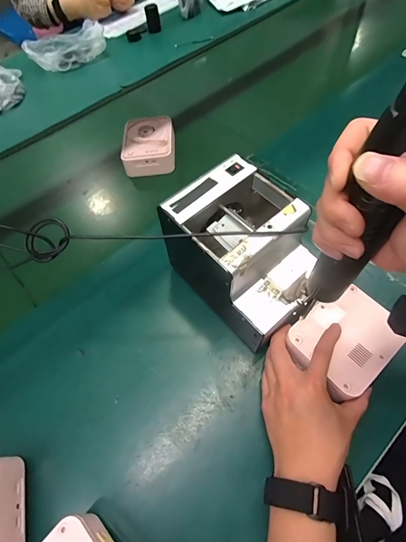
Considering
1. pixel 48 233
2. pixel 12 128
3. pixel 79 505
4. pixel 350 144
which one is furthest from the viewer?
pixel 12 128

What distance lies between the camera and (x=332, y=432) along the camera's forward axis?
0.962ft

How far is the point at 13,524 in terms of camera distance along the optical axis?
1.003 feet

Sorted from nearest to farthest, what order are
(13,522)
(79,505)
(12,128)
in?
(13,522), (79,505), (12,128)

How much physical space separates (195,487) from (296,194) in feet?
1.526

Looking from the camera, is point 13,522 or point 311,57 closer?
point 13,522

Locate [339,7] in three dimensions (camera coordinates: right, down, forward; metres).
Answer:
(0.482, -0.930, 1.089)

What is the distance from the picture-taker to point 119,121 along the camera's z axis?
78.5 cm

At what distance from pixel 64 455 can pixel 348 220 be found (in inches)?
15.31

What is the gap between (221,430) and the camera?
14.49 inches

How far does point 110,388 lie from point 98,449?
2.73 inches

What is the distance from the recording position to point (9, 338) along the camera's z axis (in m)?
0.447

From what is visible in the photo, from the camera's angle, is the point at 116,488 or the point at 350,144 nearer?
the point at 350,144

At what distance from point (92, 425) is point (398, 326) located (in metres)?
0.352

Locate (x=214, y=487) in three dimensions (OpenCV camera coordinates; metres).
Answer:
(0.013, 0.240, 0.342)

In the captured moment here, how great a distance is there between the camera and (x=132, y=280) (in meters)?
0.490

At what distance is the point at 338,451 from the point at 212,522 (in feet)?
0.520

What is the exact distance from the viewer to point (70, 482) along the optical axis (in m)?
0.346

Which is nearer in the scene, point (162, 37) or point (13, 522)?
point (13, 522)

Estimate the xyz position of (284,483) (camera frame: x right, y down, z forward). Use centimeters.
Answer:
(7.6, 19.8, 28.8)

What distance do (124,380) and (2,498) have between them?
0.161 meters

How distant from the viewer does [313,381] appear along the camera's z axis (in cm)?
31.3

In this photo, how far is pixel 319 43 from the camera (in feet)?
2.826
